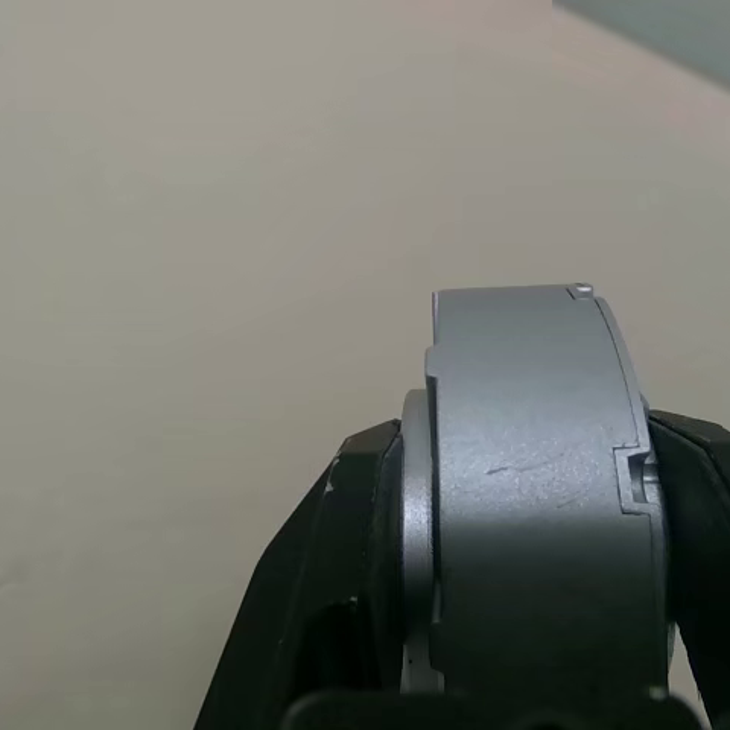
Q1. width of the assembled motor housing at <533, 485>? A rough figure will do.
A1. The assembled motor housing at <533, 485> is roughly 3 centimetres across.

